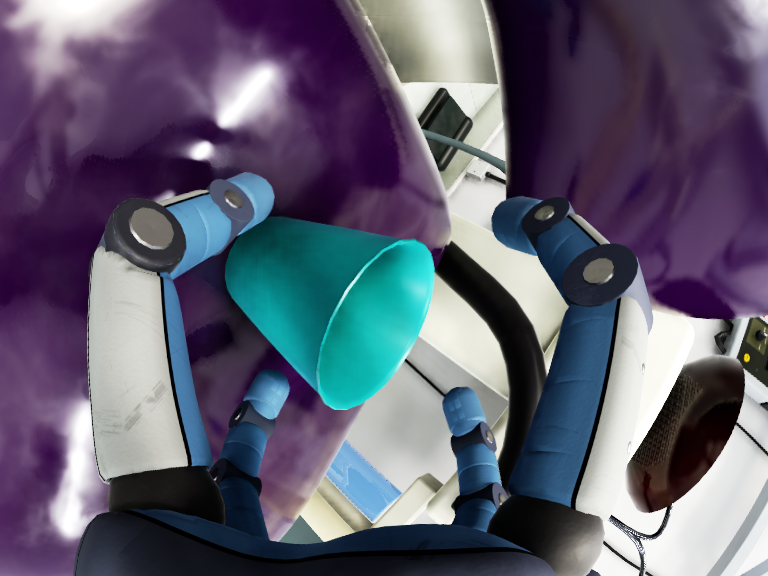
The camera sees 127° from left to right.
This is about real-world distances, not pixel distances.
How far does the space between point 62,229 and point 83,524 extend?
0.154 metres

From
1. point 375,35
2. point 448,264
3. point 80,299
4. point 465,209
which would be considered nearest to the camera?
point 80,299

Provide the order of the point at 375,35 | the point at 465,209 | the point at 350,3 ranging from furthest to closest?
the point at 465,209, the point at 375,35, the point at 350,3

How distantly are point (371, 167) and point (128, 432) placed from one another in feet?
0.589

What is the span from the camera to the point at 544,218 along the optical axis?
8.8cm

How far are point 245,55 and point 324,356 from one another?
0.433 ft

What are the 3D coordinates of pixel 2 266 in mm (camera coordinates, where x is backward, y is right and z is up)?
(-63, -124, 7)

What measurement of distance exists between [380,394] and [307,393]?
65.1 cm

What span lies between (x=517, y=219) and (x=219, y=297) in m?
0.128

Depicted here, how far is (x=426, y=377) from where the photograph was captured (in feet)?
2.689

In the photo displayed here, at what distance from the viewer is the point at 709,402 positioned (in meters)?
0.274

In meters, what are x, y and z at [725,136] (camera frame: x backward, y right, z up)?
(-0.098, 0.166, 0.074)

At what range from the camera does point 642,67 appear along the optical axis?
0.326 ft

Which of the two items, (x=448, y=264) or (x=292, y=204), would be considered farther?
(x=448, y=264)

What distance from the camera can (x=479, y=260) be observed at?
1.665 feet

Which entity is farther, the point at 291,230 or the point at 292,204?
the point at 292,204

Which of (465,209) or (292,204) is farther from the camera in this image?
(465,209)

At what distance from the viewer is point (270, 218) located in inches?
5.86

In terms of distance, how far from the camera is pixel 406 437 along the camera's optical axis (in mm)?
788

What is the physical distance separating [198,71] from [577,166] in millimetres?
195

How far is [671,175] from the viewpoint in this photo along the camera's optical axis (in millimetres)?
138

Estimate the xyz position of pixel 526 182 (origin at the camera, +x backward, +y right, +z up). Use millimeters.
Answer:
(-203, 91, 68)

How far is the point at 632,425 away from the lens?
0.043m
